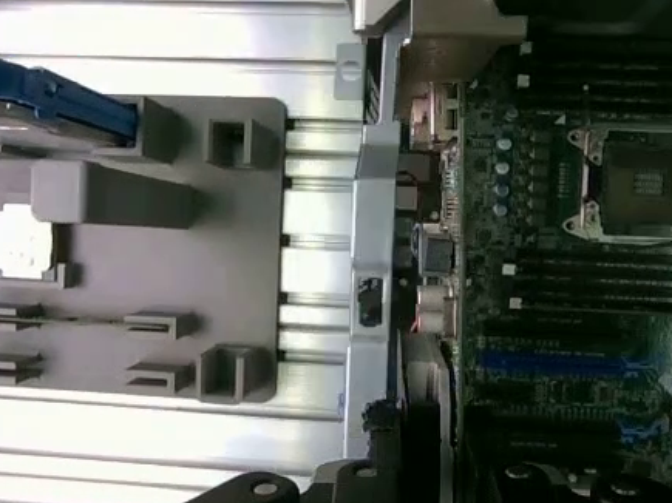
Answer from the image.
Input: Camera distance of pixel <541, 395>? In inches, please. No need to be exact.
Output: 15 inches
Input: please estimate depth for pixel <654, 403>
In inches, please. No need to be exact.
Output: 14 inches
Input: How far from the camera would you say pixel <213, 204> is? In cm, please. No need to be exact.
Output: 42 centimeters
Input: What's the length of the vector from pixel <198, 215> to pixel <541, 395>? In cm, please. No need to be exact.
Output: 26 centimeters
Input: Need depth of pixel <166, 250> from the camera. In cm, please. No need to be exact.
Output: 43 centimeters
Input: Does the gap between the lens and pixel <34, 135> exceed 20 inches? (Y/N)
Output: N
